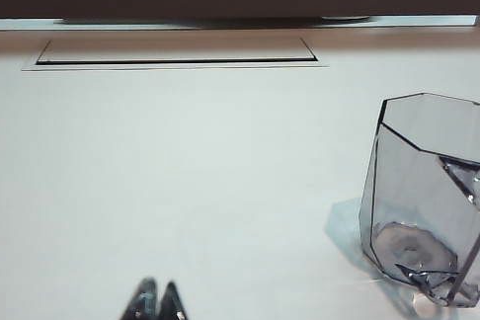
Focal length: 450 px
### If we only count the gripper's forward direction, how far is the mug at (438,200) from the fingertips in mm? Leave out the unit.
121

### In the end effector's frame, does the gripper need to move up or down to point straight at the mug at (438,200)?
down

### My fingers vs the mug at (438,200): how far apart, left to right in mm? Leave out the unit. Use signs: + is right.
130

